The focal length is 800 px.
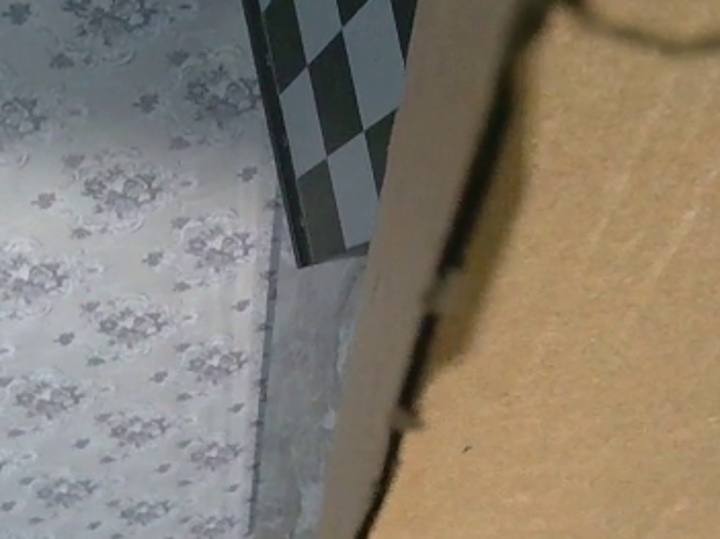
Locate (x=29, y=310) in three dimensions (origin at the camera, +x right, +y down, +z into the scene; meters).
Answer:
(-0.221, 0.028, 0.526)

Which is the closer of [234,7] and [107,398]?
[234,7]

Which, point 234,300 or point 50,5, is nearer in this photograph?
point 50,5

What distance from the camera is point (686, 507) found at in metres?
0.156

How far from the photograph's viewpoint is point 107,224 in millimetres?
511

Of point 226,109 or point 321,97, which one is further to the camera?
point 226,109

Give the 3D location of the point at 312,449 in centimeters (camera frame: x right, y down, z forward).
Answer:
(-3.3, 12.6, 55.5)

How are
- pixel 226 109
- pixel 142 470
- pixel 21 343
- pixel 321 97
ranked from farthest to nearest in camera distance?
pixel 142 470, pixel 21 343, pixel 226 109, pixel 321 97

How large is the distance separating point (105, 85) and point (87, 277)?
139 mm

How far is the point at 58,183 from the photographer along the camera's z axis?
478 millimetres

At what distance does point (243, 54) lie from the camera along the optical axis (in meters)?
0.478

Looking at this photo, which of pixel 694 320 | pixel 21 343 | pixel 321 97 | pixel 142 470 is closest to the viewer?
pixel 694 320

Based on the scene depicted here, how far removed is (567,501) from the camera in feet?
0.480

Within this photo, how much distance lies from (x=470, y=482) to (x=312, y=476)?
447mm

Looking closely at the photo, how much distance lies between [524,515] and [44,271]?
0.438m

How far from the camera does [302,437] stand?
1.887ft

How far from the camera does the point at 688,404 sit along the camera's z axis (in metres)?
0.136

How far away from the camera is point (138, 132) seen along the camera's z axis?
1.577ft

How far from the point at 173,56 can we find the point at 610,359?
390 millimetres

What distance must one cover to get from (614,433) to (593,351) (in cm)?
2.1

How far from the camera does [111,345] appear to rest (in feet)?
1.888

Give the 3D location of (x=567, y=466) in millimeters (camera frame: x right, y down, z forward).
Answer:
(36, 34, 140)

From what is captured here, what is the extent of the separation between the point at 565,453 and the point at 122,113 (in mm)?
394
